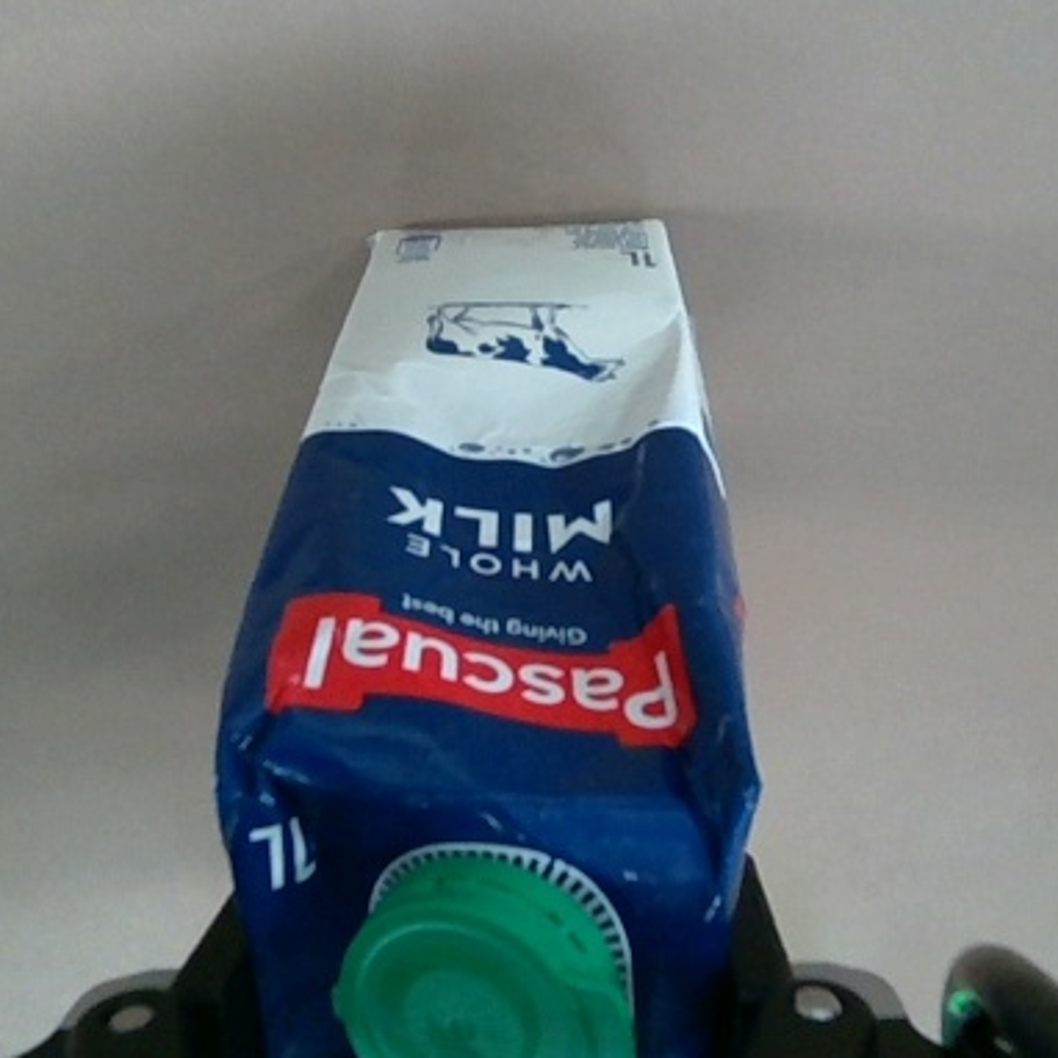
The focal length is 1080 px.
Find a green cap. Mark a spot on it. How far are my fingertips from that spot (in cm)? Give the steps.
Where the fingertips would meet: at (501, 898), depth ≈ 16.4 cm
Green cap: at (483, 1001), depth ≈ 11.1 cm
Ahead = object depth - fingertip depth = 11.1 - 16.4 = -5.3 cm
Right of the fingertips ≈ 0.2 cm
Down from the fingertips ≈ -0.9 cm
Distance = √(ahead² + right² + down²) = √((-5.3)² + 0.2² + (-0.9)²) = 5.4 cm
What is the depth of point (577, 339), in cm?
20.7
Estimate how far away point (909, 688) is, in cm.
35.5
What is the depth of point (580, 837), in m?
0.112
